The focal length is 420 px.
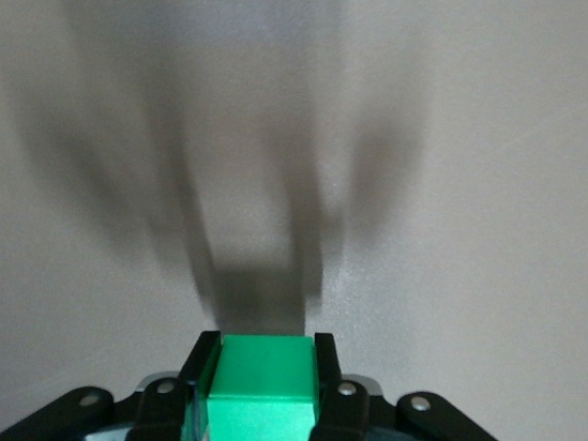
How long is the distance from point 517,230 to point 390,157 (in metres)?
0.062

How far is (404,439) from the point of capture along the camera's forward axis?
10.5 centimetres

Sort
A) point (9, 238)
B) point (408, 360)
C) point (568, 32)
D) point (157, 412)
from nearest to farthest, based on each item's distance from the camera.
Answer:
point (157, 412) < point (568, 32) < point (9, 238) < point (408, 360)

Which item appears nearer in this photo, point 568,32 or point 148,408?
point 148,408

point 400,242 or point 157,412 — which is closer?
point 157,412

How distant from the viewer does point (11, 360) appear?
19.0 centimetres

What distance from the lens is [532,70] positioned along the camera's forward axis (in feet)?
0.463

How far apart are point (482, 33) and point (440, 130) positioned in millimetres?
33

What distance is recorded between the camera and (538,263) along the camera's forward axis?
0.172 m

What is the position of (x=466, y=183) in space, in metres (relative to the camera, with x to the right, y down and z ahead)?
(0.066, -0.014, 0.158)

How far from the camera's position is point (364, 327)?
0.603 feet

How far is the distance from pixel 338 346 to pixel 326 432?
9.8 centimetres

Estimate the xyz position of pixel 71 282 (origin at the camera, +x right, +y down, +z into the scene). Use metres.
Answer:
(-0.094, 0.026, 0.174)

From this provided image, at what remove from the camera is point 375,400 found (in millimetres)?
121

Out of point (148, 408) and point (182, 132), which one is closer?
point (148, 408)

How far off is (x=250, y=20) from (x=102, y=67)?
0.172 ft

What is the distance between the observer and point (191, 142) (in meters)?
0.150

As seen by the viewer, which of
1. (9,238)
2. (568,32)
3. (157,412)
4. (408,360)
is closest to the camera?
(157,412)

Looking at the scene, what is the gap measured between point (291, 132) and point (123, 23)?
65 mm

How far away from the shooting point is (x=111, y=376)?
195 millimetres

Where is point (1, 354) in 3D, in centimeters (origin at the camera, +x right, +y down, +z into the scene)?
(-13.4, 6.2, 18.9)

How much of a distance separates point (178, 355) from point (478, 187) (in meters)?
0.147

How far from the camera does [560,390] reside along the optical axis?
0.656 feet
